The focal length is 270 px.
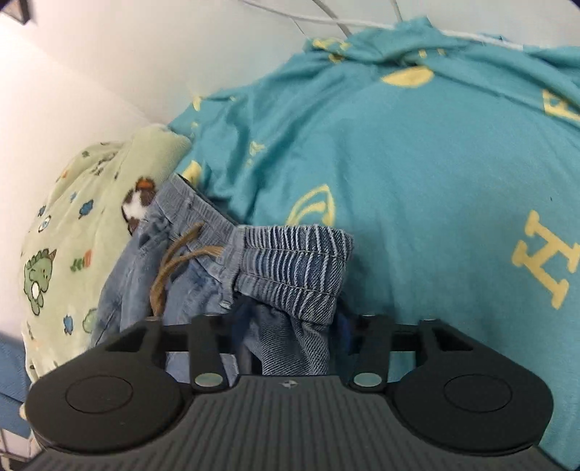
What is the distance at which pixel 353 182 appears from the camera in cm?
19.1

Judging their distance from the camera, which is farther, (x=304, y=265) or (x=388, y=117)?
(x=388, y=117)

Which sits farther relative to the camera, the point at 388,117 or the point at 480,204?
the point at 388,117

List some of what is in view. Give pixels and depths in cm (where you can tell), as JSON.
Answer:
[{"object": "brown drawstring", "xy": [177, 261]}, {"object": "teal bedspread", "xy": [417, 173], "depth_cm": 16.3}, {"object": "ribbed waistband", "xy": [294, 268], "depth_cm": 13.1}]

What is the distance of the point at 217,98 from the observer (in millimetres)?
532

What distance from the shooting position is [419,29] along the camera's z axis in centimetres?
18.6

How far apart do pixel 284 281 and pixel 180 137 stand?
0.399 m

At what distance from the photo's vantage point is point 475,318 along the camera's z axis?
10.6cm

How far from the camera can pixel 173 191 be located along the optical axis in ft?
0.945

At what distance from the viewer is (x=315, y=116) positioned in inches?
10.40

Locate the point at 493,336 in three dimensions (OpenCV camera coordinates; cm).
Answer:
(9.7, 4.8, 9.7)

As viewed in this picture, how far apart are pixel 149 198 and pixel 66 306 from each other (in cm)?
34.4

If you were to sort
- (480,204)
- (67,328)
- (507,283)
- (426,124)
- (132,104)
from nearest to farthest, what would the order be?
(507,283)
(480,204)
(426,124)
(67,328)
(132,104)

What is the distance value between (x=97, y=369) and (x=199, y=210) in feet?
0.692

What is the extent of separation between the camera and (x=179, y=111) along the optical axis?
0.769 metres

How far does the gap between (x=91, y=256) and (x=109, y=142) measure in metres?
0.675

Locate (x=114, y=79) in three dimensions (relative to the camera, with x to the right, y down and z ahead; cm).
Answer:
(-62.7, -55.2, 67.7)

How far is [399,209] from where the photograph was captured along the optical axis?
6.26 inches
